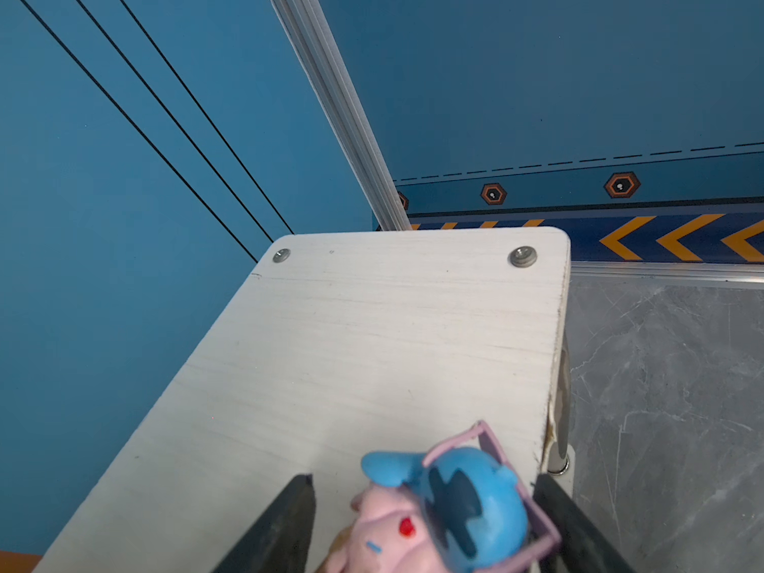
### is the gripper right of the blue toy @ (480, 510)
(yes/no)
no

